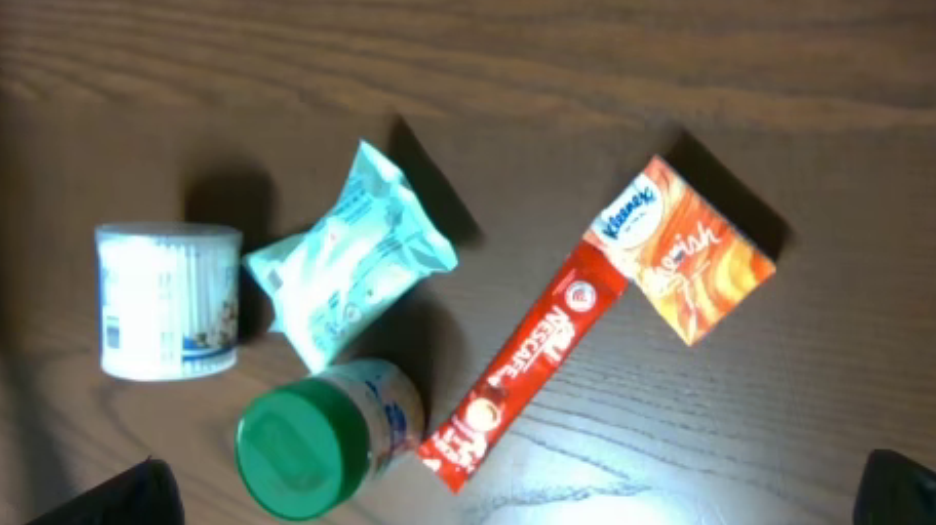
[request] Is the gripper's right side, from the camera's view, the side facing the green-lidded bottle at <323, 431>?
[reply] No.
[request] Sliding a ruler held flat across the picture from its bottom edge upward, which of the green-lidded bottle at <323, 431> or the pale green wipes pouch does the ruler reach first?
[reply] The green-lidded bottle.
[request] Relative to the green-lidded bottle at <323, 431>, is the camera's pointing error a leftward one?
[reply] No.
